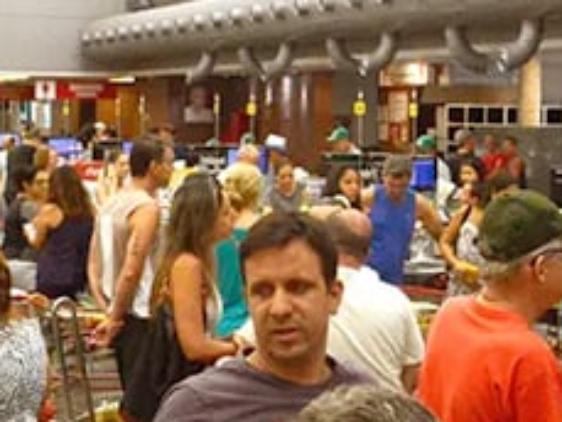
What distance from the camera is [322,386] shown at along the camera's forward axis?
3.22m

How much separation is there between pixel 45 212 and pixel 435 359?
6.63 meters

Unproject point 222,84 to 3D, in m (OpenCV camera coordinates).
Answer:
(-1.23, -2.66, 36.54)

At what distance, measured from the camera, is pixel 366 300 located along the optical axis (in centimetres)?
514

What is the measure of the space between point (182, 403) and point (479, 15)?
53.7ft

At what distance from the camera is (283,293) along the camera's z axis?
10.3ft

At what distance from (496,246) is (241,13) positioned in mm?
22576

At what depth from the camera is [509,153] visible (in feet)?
63.1

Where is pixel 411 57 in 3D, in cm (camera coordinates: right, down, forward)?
(177, -208, 2323)

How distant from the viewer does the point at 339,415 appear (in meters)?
1.84

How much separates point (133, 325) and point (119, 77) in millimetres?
29138

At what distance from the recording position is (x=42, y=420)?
18.4 ft

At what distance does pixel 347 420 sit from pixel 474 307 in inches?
79.2

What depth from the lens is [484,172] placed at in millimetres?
17638

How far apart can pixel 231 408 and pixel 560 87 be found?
99.1 ft

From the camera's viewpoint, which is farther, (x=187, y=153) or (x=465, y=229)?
(x=187, y=153)

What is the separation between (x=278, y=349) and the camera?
3.16 m

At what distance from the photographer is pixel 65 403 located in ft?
32.2

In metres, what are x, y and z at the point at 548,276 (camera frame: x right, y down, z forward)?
(0.60, 0.15, 3.80)
